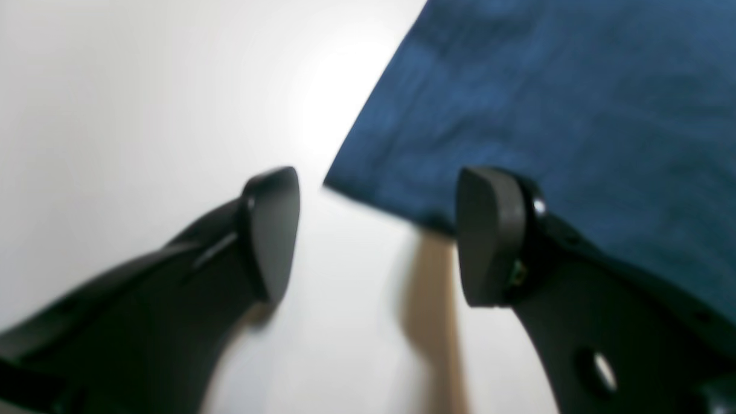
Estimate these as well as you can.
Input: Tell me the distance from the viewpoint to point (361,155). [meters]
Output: 0.140 m
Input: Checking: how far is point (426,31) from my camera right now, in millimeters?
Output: 154 mm
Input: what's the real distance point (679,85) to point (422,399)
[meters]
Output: 0.218 m
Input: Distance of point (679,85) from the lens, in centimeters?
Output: 17.7 cm
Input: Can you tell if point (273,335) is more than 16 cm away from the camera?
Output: Nope
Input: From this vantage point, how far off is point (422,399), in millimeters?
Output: 123 mm
